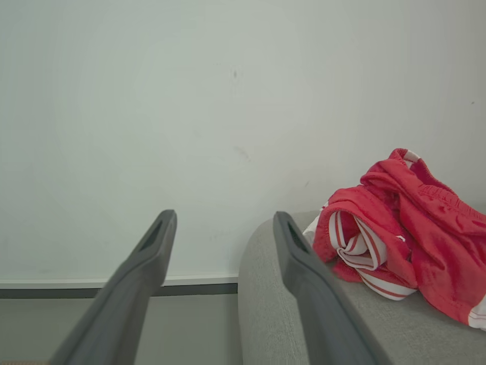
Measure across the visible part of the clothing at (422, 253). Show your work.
Real size ≈ 13.0 cm
Edge pixels: (388, 298), (463, 202)
Size in the image = √((463 - 388)² + (298 - 202)²) = 122 px
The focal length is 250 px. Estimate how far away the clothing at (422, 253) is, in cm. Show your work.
Depth = focal length · real size / size in the image = 250 · 13.0 / 122 = 26.6 cm
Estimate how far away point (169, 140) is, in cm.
55.5
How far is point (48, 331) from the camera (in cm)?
63.6
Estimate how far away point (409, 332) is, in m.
0.237
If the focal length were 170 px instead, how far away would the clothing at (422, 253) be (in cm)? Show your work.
Depth = focal length · real size / size in the image = 170 · 13.0 / 122 = 18.1 cm
